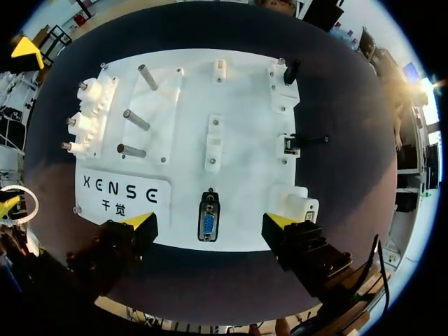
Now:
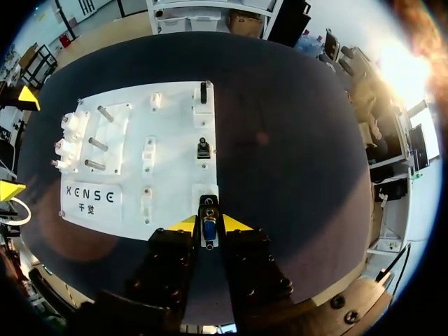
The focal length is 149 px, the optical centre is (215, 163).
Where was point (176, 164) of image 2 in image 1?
[252, 156]
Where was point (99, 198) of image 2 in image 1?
[133, 195]
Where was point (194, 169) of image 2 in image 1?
[273, 165]
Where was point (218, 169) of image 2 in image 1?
[298, 168]
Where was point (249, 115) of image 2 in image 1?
[323, 108]
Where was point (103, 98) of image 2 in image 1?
[138, 62]
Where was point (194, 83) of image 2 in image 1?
[265, 58]
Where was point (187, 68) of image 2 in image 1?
[250, 40]
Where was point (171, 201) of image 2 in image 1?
[243, 203]
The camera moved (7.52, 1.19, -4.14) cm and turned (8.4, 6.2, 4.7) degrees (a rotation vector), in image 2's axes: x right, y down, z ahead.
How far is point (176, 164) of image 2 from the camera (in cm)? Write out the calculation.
Match in image 1: (252, 156)
Lens distortion: small
Corrected for the turn = (252, 156) rotated by (-8.4, -6.2, -4.7) degrees = (236, 176)
Parallax in x = 236 - 176 = 60 px
Pixels from centre = 236 - 215 = 21 px
Depth = (focal length * move right - pixels from centre * move ahead) / parallax = (149 * 7.52 - 21 * (-4.14)) / 60 = (1120.48 - (-86.94)) / 60 = 1207.42 / 60 = 20.1 cm
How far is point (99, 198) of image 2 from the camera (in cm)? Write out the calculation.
Match in image 1: (133, 195)
Lens distortion: too large to triangulate
Estimated depth ≈ 17.2 cm
